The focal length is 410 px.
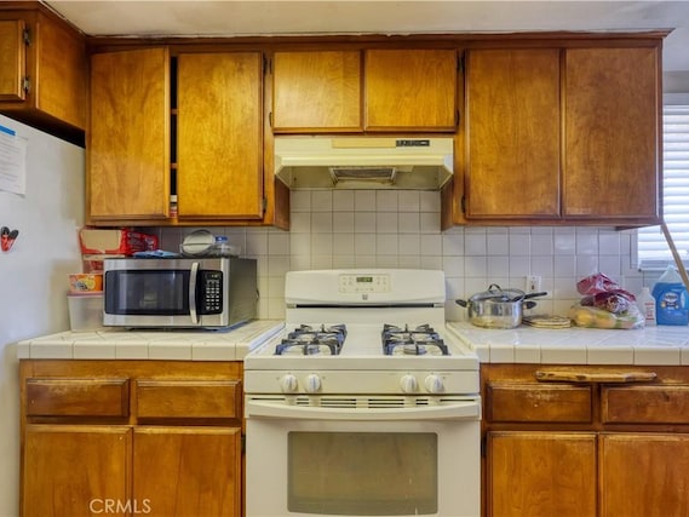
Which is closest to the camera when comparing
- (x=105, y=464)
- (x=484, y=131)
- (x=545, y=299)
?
(x=105, y=464)

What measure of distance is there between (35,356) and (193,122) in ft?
3.48

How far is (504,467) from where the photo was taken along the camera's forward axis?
137 centimetres

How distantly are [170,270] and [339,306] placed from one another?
2.45ft

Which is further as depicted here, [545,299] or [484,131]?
[545,299]

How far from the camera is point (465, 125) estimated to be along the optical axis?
1715 mm

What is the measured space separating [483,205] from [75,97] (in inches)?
69.8

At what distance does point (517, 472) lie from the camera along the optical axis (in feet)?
4.48

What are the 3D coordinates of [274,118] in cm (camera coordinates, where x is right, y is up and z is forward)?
(-29, 59, 175)

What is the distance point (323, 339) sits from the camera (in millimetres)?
1535

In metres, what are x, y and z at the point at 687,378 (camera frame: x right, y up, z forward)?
(1.15, -0.40, 1.35)

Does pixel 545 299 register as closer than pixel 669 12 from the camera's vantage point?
No

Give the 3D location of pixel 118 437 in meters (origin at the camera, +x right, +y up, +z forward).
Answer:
(-0.78, -0.62, 1.44)

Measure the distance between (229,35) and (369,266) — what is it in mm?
1196

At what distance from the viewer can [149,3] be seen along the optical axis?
156cm

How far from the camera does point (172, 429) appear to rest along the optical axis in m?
1.44

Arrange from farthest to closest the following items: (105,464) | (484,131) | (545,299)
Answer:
(545,299) → (484,131) → (105,464)

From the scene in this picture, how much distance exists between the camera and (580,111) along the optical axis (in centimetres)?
168

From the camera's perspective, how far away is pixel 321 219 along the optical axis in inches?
81.3

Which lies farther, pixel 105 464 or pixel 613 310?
pixel 613 310

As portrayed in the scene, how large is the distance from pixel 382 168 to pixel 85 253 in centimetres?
135

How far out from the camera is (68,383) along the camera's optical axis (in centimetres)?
146

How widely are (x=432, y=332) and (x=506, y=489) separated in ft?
1.97
